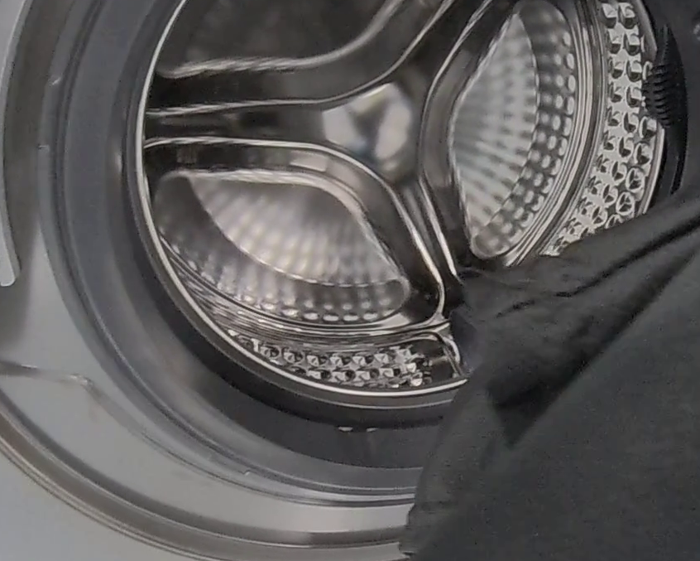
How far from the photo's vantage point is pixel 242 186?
44.7 cm

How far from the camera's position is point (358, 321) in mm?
504

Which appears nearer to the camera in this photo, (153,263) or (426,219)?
(153,263)

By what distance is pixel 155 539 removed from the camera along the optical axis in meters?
0.208

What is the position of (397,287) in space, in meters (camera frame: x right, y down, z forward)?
(0.055, 0.008, 0.513)

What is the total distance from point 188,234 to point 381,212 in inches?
7.59

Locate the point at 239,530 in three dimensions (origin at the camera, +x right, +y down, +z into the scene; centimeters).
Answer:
(-7.1, 13.3, 22.3)

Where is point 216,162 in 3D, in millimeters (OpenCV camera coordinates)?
(-130, -114, 434)

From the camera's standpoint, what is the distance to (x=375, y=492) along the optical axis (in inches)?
8.95

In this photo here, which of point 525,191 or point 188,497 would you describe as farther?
point 525,191

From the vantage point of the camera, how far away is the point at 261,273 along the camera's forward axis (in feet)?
1.541

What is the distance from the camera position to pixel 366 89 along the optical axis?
0.398 meters

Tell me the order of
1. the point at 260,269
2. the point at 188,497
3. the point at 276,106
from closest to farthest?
1. the point at 188,497
2. the point at 276,106
3. the point at 260,269

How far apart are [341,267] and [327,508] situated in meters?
0.299

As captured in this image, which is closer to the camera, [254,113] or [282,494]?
[282,494]

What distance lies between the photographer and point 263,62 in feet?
1.300

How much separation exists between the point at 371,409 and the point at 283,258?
0.236 m

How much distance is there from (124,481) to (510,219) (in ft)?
1.513

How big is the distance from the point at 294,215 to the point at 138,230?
261mm

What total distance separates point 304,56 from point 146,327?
0.306 m

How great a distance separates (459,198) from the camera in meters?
0.477

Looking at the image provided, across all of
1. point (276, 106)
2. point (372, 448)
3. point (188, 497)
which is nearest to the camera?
point (188, 497)

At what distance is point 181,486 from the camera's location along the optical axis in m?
0.205
